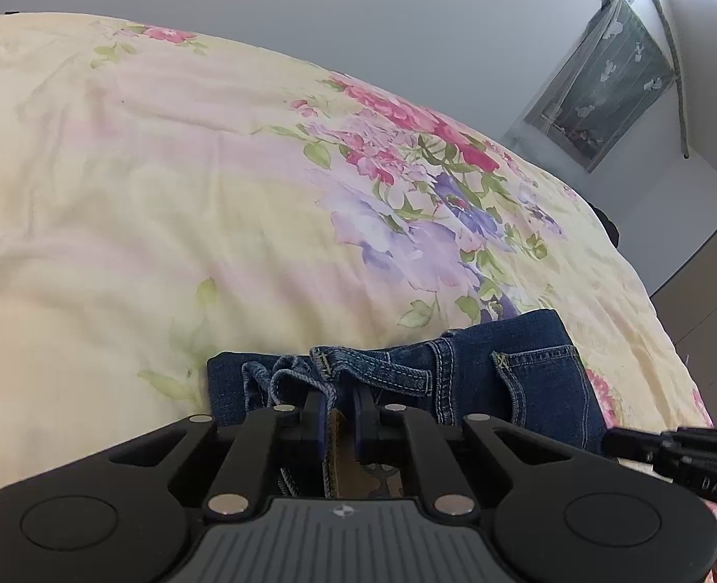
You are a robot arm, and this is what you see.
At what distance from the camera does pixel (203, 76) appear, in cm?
It's 32.2 cm away.
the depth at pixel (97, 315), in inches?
It's 5.7 in away.
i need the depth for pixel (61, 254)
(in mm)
147 mm or so.
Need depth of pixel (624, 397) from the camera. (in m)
I'd say 0.344 m.
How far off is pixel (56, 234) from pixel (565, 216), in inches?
Roughly 26.6 in.
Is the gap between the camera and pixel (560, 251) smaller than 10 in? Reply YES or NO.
NO
